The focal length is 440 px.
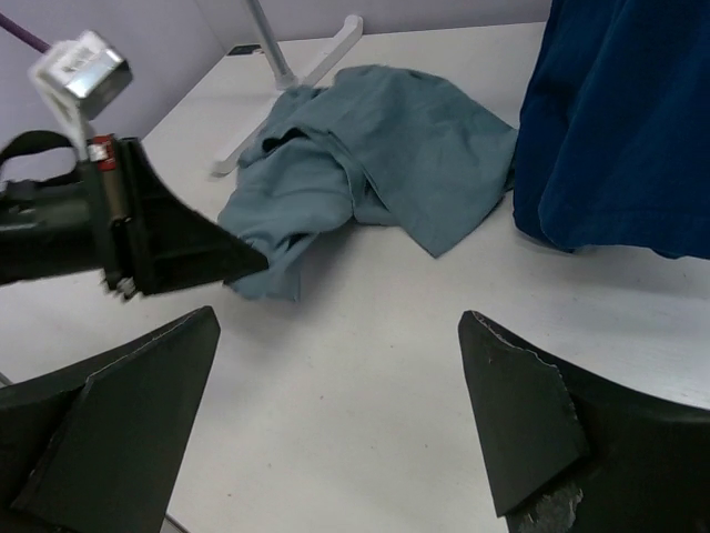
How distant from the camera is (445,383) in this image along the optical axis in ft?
1.094

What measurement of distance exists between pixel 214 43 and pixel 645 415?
1017 mm

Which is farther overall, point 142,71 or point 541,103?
point 142,71

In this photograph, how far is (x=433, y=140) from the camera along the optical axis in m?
0.456

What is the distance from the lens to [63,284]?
587 millimetres

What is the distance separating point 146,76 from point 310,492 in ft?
2.566

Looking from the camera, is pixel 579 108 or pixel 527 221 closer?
pixel 579 108

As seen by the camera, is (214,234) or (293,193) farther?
(293,193)

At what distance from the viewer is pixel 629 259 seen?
342mm

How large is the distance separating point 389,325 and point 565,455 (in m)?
0.304

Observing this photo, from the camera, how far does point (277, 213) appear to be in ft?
1.258

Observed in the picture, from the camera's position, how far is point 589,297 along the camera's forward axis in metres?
0.336

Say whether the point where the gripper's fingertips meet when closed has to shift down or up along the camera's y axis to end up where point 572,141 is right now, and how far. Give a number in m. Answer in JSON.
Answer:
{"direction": "up", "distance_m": 0.081}

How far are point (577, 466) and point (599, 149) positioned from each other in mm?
183

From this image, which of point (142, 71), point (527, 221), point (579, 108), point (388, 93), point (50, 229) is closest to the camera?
point (579, 108)

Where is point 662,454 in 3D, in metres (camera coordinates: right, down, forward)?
(0.038, 0.022, 0.053)

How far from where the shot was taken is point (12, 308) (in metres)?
0.595

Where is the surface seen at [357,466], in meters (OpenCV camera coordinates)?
(0.002, 0.143, 0.319)

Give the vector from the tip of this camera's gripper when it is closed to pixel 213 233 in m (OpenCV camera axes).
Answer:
(-0.084, -0.042, 0.127)

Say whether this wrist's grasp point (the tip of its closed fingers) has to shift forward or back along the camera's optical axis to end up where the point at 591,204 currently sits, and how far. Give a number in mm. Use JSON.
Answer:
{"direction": "forward", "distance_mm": 80}

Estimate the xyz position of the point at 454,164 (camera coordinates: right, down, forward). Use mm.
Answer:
(99, -109, 436)

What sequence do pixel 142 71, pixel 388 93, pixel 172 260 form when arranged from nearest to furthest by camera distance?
pixel 172 260
pixel 388 93
pixel 142 71

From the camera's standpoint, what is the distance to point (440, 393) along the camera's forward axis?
33.1 cm

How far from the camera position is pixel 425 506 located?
0.289 metres

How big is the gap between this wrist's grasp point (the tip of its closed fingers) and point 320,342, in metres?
0.251

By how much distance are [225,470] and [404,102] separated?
389 mm

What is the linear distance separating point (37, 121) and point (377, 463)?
2.362ft
